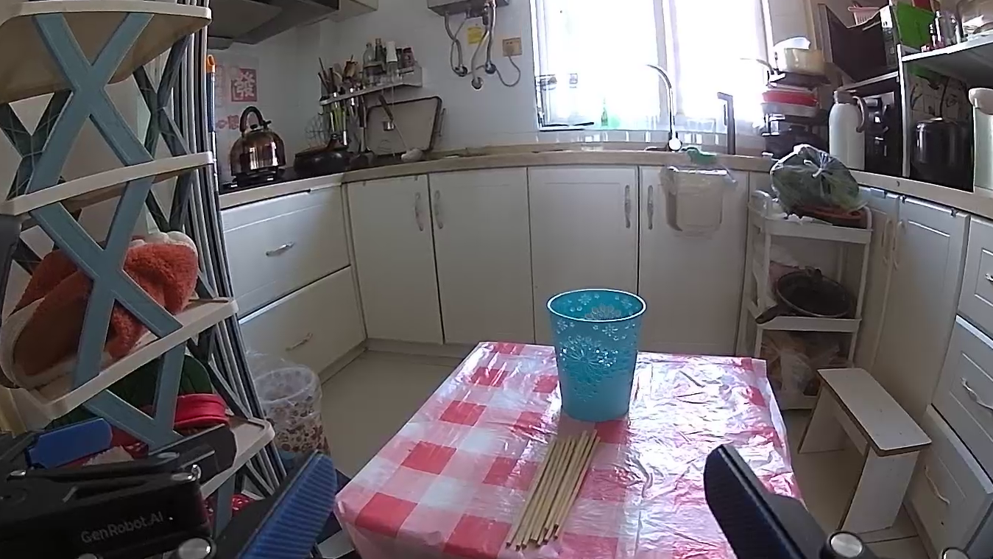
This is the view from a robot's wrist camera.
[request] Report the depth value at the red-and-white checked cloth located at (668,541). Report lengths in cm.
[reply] It's 39.3 cm away.
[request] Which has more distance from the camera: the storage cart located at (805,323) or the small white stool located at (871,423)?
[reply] The farther one is the storage cart.
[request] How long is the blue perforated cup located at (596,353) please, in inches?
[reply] close to 7.6 in
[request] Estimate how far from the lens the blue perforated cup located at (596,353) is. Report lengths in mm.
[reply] Somewhere near 570 mm.
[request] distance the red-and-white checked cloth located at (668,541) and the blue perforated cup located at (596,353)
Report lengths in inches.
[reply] approx 10.0 in
